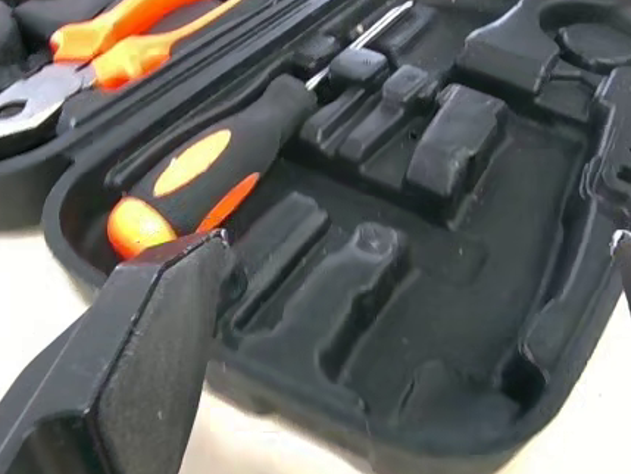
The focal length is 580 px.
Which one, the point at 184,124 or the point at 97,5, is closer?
the point at 184,124

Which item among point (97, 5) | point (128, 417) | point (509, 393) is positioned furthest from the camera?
point (97, 5)

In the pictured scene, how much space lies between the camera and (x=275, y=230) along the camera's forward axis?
16.9cm

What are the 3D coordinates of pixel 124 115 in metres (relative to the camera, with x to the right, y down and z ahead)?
(-0.058, -0.037, 0.184)

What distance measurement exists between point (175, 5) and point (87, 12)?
1.39 inches

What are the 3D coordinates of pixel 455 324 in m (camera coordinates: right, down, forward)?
(0.039, 0.024, 0.160)

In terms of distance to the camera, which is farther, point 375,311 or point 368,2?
point 368,2

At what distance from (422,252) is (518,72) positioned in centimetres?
8.9

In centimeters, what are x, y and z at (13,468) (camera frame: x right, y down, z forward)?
(-2.8, 2.1, 5.7)

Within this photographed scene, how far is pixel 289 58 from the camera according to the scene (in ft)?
0.718

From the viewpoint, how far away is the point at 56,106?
193 mm

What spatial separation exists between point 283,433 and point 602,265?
91mm

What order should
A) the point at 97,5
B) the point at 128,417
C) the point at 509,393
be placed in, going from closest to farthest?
the point at 128,417, the point at 509,393, the point at 97,5

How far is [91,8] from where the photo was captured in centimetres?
23.1

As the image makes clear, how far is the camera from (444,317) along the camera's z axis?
0.532ft

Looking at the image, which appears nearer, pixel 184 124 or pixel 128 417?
pixel 128 417

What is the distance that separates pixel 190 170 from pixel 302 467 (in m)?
0.084

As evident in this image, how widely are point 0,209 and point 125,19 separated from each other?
0.091 m

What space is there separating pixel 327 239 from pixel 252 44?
82mm

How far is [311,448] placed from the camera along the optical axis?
14.3cm

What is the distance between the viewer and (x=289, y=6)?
0.232 meters

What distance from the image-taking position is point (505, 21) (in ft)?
0.774

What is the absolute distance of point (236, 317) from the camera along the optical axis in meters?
0.149
